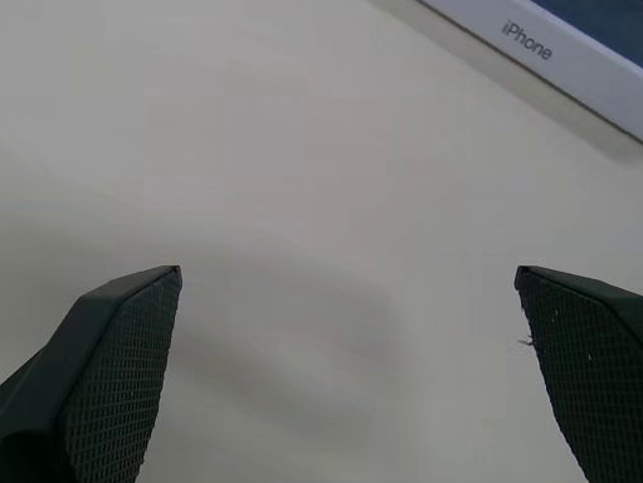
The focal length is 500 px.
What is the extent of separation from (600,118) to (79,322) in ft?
0.86

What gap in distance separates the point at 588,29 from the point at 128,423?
0.27 m

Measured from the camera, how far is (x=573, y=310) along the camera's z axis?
8.4 centimetres

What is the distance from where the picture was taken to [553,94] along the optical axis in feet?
0.83

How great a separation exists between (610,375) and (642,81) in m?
0.22

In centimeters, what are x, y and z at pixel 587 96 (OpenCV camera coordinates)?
(13.4, -7.3, 25.1)

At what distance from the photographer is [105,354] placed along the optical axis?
0.215 ft

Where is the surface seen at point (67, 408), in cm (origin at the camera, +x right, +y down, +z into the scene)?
(-3.0, 2.0, 5.6)

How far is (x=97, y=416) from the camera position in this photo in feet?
0.21

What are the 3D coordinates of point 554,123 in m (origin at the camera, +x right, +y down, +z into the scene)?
(0.112, -0.057, 0.240)

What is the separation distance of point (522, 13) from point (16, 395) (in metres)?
0.27

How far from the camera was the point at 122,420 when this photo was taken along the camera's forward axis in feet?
0.23

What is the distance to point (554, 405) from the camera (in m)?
0.09

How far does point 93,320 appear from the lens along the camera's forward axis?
6.9cm

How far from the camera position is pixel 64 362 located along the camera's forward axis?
0.06 m

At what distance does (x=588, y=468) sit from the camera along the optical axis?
0.08 metres
